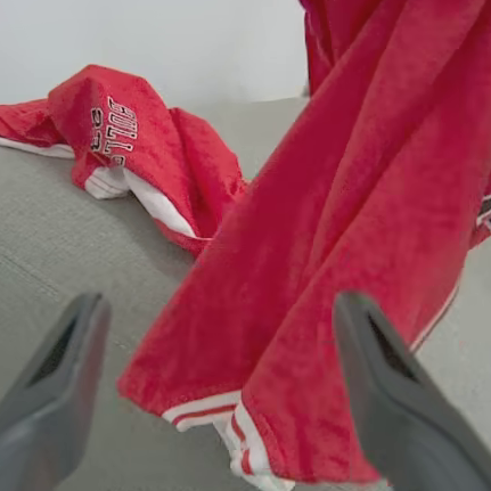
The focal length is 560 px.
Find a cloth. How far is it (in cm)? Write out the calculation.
Pixel: (145, 150)
Edge pixels: (84, 189), (139, 77)
Size in the image = sqrt((139 - 84)^2 + (189 - 77)^2) = 125 px
Actual size ≈ 10.6 cm
Depth = focal length * actual size / size in the image = 560 * 10.6 / 125 = 47.5 cm
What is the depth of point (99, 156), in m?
0.466
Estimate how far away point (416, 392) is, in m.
0.079
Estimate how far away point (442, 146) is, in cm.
21.7
